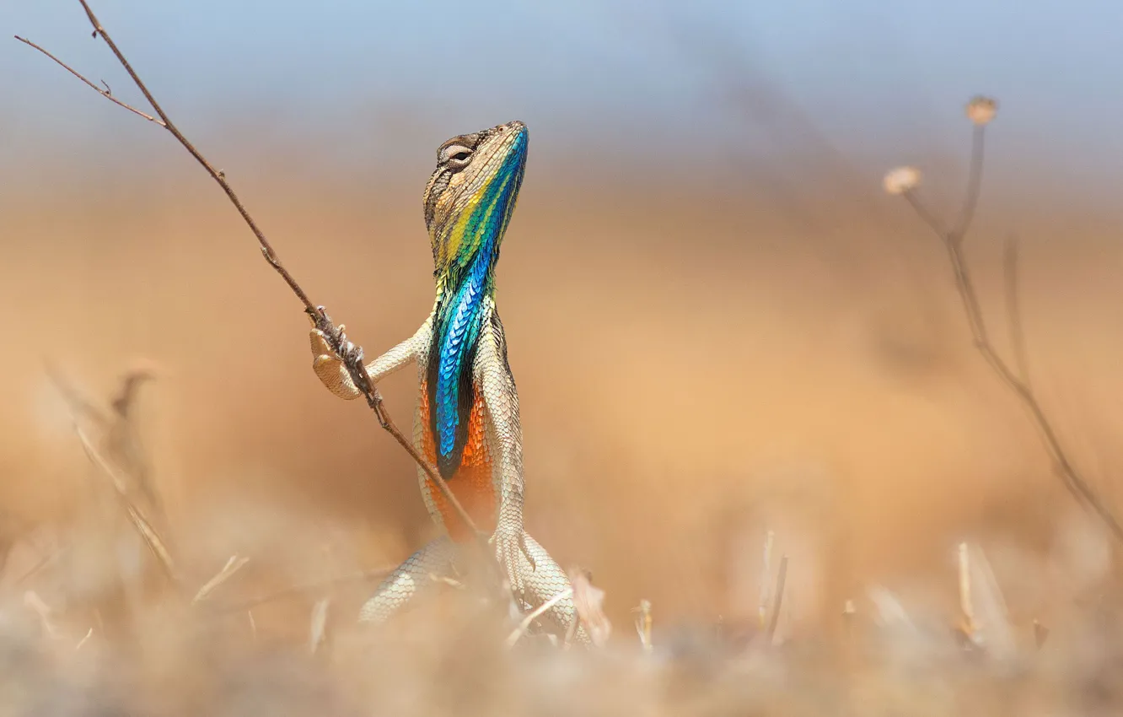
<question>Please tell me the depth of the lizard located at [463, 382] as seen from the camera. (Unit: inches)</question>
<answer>About 7.8 in from the camera.</answer>
